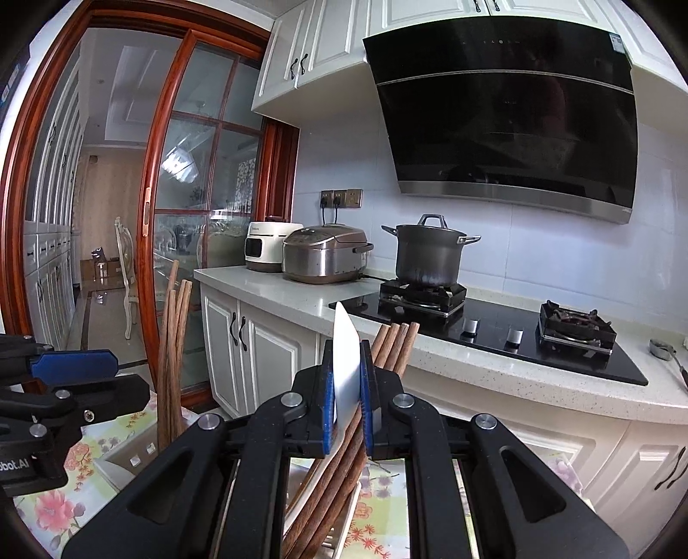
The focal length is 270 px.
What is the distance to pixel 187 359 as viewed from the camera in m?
1.259

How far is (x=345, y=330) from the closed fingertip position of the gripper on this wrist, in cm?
2.7

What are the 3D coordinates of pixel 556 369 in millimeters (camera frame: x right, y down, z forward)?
(380, 153, 349)

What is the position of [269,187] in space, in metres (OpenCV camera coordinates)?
(-0.446, -0.566, 1.435)

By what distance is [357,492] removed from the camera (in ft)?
0.371

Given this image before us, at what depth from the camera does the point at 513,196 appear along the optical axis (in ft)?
2.360

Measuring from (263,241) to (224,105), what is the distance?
858 millimetres

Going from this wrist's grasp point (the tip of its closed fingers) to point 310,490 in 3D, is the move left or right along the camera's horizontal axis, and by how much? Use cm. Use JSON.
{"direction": "left", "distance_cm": 2.1}

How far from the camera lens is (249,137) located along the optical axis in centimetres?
129.7

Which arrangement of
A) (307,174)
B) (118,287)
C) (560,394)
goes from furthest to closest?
(118,287) > (307,174) > (560,394)

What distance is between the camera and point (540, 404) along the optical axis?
329 mm

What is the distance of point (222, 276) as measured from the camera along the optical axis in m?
0.982

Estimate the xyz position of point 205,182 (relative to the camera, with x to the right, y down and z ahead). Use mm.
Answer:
(-727, -526, 1169)

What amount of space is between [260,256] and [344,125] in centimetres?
79.8

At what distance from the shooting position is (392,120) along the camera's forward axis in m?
0.800

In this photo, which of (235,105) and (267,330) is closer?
(267,330)

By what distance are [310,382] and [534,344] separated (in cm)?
56.3

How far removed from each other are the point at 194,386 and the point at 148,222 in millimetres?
955

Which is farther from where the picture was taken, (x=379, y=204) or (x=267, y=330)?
(x=379, y=204)

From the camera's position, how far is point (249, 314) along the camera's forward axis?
82.4cm

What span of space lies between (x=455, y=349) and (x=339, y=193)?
1.019 meters

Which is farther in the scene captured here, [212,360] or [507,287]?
[212,360]

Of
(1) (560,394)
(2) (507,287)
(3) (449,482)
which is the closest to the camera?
(3) (449,482)

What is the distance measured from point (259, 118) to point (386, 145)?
0.823 m

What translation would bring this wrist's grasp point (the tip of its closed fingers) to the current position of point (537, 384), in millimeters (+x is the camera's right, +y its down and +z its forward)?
(306, 124, 191)

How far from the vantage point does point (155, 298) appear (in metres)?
1.063

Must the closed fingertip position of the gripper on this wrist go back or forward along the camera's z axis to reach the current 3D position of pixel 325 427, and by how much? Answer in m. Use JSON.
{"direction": "back", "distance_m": 0.059}
